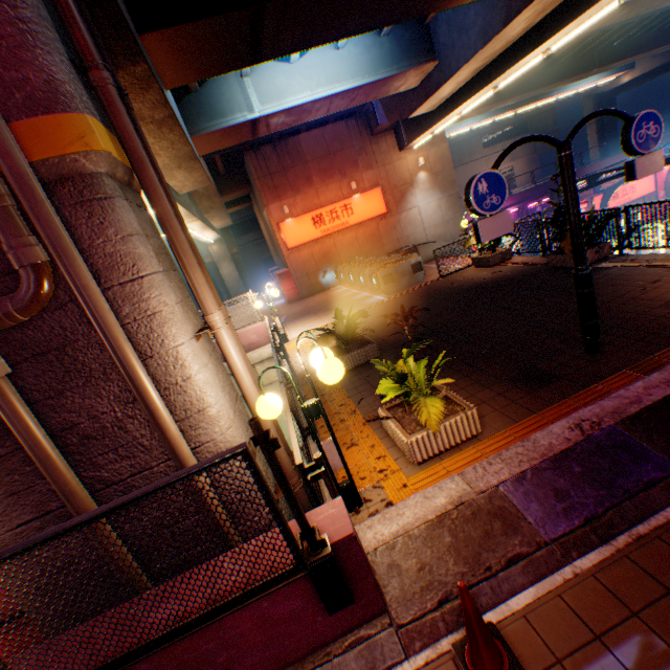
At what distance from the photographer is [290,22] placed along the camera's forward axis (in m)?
7.41

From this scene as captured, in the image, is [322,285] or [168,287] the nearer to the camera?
[168,287]

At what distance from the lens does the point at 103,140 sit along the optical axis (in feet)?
10.6

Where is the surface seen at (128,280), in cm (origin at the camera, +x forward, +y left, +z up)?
(339, 209, 56)

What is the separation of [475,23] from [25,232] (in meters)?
13.8

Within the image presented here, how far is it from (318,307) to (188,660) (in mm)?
14822

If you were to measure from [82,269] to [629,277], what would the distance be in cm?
998

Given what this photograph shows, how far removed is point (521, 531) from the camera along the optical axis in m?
3.25

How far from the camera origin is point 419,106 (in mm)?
14742

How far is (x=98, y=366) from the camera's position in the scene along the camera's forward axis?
3.47 meters

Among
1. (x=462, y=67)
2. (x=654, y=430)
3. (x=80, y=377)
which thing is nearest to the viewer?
(x=80, y=377)

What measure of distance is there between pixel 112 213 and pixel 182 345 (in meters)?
1.47

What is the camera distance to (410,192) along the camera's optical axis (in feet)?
69.8

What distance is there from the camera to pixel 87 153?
3.11 meters

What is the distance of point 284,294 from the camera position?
22.0 m

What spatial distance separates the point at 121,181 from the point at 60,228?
3.57 ft

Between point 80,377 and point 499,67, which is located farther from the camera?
point 499,67

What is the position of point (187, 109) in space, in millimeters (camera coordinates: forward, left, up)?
(11211, 4922, 7550)

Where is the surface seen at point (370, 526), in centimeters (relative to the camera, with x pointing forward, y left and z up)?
(375, -39, -214)

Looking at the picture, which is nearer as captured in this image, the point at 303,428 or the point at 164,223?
the point at 164,223

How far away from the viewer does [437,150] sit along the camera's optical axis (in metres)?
21.1

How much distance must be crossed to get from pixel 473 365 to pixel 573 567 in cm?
374

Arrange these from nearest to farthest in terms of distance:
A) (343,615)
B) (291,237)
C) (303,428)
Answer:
(343,615) < (303,428) < (291,237)
